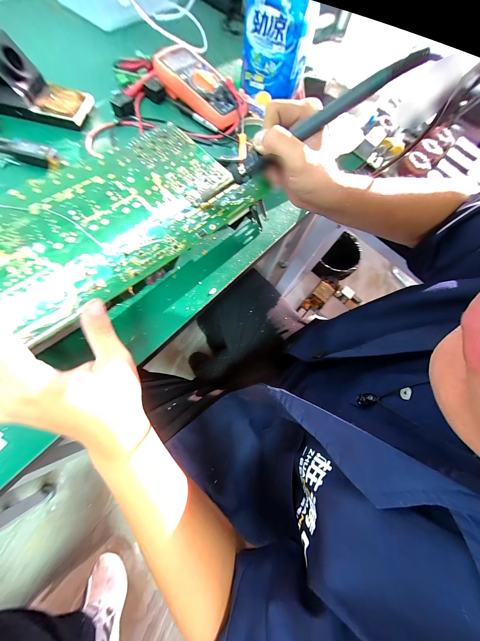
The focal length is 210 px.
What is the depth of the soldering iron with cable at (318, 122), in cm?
19.9
